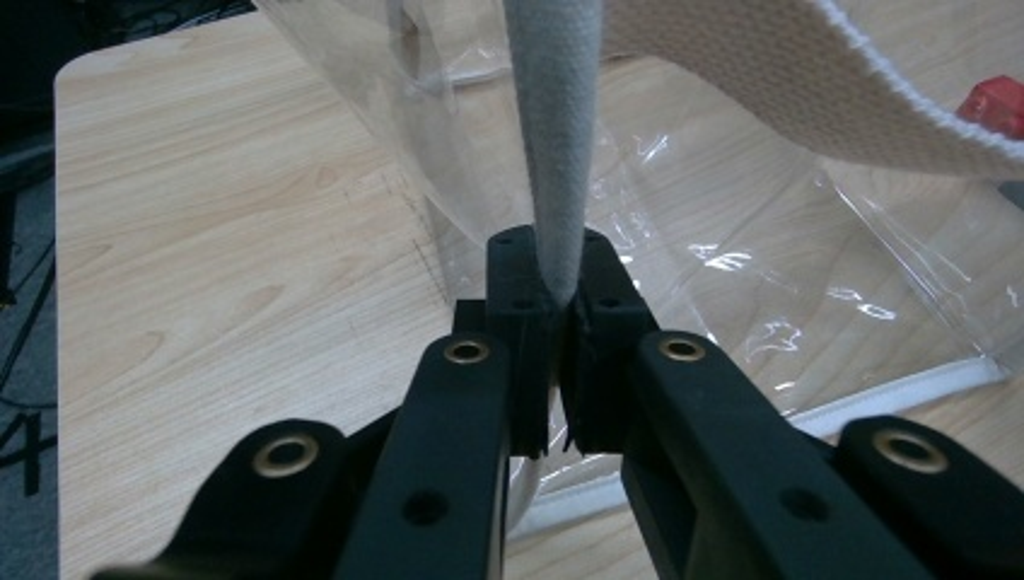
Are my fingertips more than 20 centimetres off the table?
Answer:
nope
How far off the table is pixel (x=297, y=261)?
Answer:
approx. 0 centimetres
